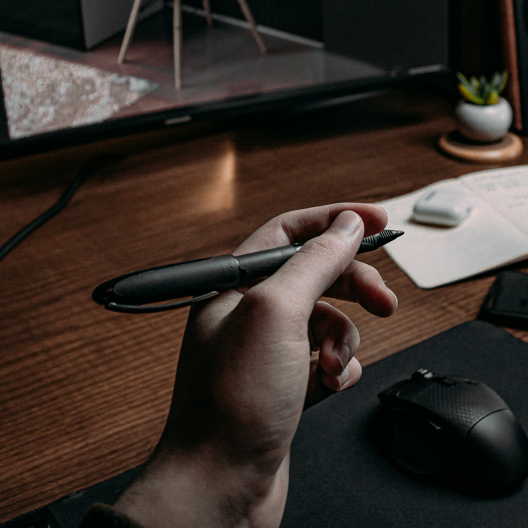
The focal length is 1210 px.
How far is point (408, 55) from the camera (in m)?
1.116
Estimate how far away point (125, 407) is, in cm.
72.7
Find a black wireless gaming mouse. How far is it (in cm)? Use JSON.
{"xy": [455, 432], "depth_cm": 64.9}
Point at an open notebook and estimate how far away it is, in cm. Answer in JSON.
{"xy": [516, 224], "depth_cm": 91.9}
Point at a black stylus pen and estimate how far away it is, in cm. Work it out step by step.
Position in the image: (204, 278)
Edges: (93, 298), (402, 234)
Size in pixels = √((402 - 93)² + (298 - 234)²) = 316 px
Actual size ≈ 15.4 cm
Depth = focal length × actual size / size in pixels = 1210 × 15.4 / 316 = 59.0 cm
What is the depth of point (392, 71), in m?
1.110
